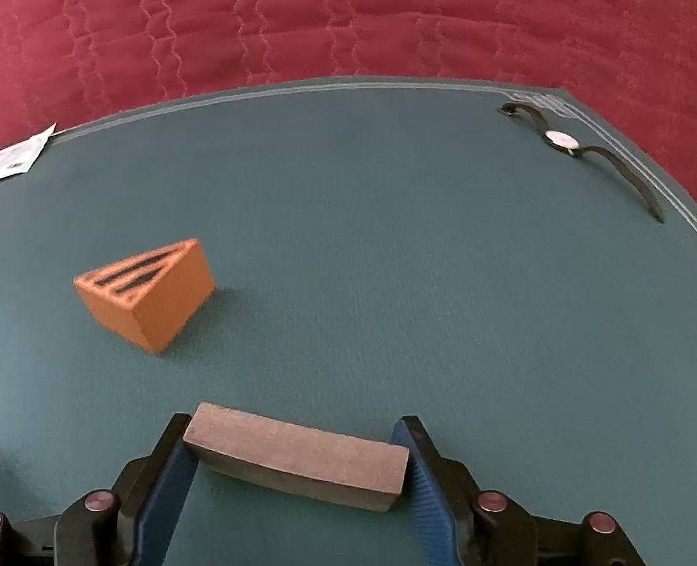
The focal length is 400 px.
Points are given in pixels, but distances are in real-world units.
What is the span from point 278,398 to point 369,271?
7.3 cm

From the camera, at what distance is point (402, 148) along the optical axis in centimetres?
27.4

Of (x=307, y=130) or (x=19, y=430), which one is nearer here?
(x=19, y=430)

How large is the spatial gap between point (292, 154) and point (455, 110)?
0.544 ft

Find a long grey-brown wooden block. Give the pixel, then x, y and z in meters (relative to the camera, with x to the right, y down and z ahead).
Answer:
(299, 462), at (-0.011, 0.045, 0.094)

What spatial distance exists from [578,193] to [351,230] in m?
0.166

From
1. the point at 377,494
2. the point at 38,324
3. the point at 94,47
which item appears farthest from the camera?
the point at 94,47

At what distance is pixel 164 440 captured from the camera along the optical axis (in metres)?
0.092

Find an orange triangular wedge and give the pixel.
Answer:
(156, 299)

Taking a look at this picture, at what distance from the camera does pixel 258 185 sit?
241 mm

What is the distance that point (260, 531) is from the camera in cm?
10.2

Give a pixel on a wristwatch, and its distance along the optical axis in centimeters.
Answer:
[567, 143], 28.3 centimeters

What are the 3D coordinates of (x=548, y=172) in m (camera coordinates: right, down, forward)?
(0.147, -0.082, 0.259)

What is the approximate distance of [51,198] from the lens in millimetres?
255

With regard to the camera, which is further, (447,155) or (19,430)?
(447,155)

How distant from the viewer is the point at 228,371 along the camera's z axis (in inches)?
5.68

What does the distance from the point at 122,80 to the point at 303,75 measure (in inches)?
8.37

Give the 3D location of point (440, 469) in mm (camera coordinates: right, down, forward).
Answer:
(23, 44, 87)

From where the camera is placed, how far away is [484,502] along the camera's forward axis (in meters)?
0.074

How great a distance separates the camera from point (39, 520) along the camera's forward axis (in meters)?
0.056
